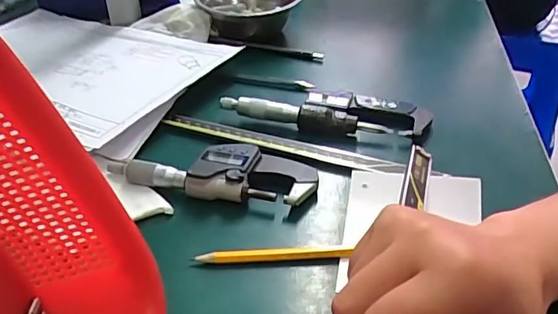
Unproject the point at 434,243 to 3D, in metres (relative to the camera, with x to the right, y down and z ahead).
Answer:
(0.060, 0.034, 0.194)

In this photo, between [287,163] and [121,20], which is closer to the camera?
[287,163]

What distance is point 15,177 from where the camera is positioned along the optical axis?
8.99 inches

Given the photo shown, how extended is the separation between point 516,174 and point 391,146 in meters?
0.098

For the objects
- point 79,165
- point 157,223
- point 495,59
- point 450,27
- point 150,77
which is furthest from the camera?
point 495,59

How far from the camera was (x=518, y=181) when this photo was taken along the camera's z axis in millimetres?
373

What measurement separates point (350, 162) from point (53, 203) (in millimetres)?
232

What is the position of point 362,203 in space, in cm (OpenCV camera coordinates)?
(6.0, 3.4, 35.9)

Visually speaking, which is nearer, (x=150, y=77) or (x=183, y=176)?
(x=183, y=176)

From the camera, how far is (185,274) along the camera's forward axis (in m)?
0.314

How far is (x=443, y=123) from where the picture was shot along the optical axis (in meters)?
0.442

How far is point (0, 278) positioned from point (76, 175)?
0.081 m

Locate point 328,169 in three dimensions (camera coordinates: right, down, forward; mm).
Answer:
(39, 11, 399)

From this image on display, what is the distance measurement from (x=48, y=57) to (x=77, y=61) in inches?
1.17

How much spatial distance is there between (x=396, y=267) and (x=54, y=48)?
1.553 feet

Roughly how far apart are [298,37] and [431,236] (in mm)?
487

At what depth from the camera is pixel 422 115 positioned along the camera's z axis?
0.437 m

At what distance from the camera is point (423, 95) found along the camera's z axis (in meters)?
1.148

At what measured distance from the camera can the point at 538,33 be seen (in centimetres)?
122.7

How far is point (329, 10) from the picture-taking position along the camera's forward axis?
664 millimetres

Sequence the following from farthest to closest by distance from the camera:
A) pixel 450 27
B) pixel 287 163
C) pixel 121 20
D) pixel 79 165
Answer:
pixel 450 27 → pixel 121 20 → pixel 287 163 → pixel 79 165

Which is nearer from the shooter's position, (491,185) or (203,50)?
(491,185)

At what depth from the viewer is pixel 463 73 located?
122.0 cm
